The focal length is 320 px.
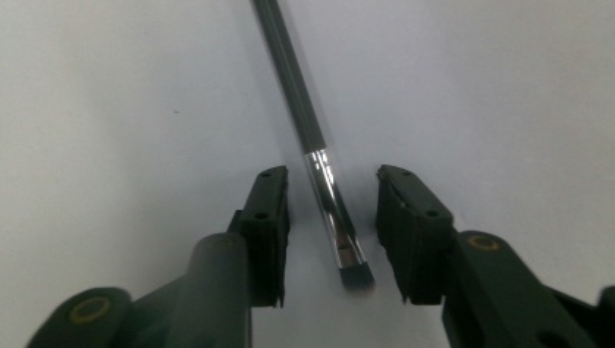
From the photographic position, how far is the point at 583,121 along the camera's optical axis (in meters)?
0.108

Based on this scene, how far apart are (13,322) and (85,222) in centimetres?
4.7

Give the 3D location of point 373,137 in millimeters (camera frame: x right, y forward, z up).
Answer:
(23, 110, 13)

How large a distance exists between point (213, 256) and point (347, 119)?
66 millimetres

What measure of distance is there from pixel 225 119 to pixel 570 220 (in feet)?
0.411

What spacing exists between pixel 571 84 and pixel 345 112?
77mm

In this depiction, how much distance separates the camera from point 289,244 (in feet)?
0.371

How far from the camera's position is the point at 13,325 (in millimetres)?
116

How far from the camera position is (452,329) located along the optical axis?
0.066 meters

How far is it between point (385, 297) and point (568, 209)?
0.071 metres

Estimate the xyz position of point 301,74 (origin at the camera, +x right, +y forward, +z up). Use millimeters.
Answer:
(-2, 105, 33)

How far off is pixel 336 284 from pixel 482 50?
94mm

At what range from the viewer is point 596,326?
2.24 inches

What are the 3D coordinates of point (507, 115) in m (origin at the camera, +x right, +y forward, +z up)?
(0.068, 0.108, 0.020)

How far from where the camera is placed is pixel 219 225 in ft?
0.371

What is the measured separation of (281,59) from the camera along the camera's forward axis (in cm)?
10.4

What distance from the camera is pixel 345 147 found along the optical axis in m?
0.110

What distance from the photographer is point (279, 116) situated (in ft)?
0.360
